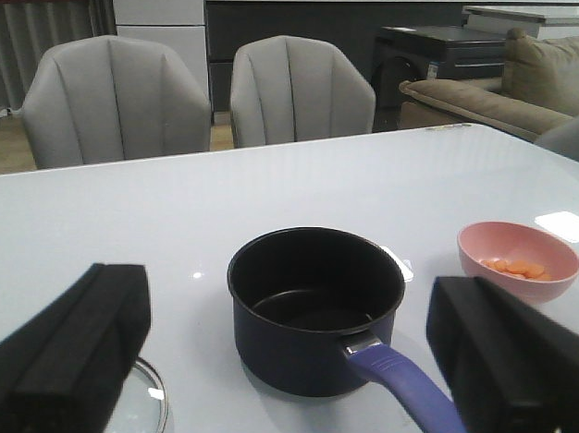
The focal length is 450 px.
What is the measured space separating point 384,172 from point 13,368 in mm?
847

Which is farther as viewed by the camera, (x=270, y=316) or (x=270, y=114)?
(x=270, y=114)

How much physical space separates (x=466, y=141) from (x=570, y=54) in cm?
110.6

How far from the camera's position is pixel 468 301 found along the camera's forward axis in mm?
98

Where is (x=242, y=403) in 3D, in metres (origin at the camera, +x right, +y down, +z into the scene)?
(-0.042, 0.167, 0.416)

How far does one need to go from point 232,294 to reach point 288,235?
129mm

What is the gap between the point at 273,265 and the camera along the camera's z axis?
1.721 feet

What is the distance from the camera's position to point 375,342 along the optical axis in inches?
14.65

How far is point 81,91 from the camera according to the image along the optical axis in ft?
3.993

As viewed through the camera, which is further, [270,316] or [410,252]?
[410,252]

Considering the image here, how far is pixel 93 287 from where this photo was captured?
10.0 centimetres

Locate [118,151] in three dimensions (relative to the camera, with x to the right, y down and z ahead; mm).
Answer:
(-496, -189, 1319)

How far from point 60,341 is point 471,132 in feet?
3.810

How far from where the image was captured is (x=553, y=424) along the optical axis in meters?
0.074

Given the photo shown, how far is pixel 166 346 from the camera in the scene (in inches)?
18.59

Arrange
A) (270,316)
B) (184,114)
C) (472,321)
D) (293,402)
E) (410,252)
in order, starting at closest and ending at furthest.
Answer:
(472,321) < (293,402) < (270,316) < (410,252) < (184,114)

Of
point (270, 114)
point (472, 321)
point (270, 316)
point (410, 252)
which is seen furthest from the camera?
point (270, 114)

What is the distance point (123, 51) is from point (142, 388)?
3.584 ft

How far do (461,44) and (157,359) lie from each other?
196.6cm

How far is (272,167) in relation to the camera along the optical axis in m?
0.888

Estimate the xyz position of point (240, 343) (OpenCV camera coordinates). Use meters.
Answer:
(-0.048, 0.123, 0.446)

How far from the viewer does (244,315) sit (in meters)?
0.405

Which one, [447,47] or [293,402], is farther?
[447,47]
